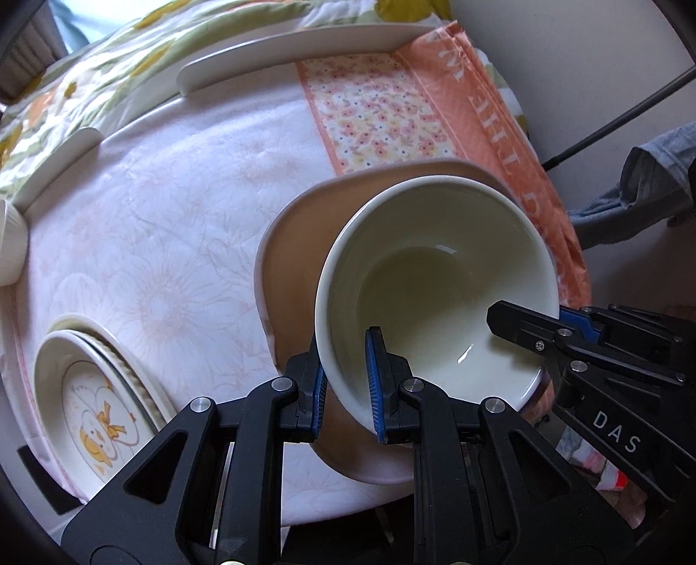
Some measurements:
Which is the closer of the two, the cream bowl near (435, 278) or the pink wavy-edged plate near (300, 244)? the pink wavy-edged plate
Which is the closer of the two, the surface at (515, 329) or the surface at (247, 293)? the surface at (515, 329)
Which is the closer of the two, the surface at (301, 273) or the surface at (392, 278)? the surface at (301, 273)
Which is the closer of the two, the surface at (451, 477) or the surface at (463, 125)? the surface at (451, 477)
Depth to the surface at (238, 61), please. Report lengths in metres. 0.176 metres
